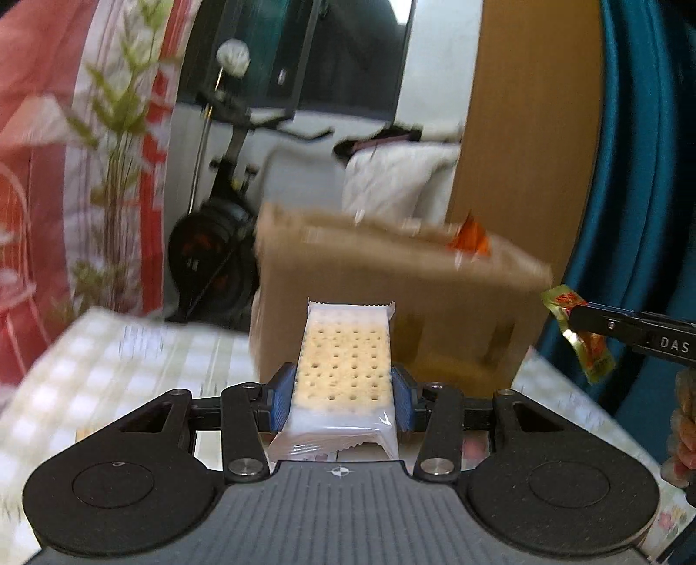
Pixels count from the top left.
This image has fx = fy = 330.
The spot at (520, 384) sits 51.1 centimeters from the camera.
Measured from the camera, the spot at (429, 116) is 110.4 centimeters away.
From where the picture was taken, the spot at (453, 91) is about 103.7 centimeters away.
The distance separating the spot at (429, 116) and the spot at (453, 91) is roughly 14.8 centimeters.
The range from the camera to the spot at (237, 438) is 7.1 centimeters.
From where the picture was taken, the spot at (581, 400) is about 47.6 centimeters away.
